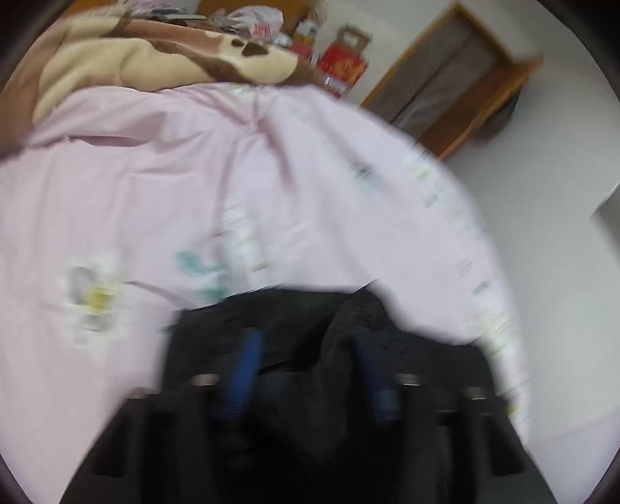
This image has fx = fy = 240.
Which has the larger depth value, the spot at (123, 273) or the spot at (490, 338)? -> spot at (490, 338)
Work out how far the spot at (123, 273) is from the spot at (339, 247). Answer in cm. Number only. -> 27.1
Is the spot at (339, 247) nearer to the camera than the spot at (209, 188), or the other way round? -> spot at (209, 188)
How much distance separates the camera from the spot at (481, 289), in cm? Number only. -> 48.4
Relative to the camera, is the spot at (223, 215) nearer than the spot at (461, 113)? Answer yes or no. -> Yes
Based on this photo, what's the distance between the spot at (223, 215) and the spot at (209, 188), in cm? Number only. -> 5.7
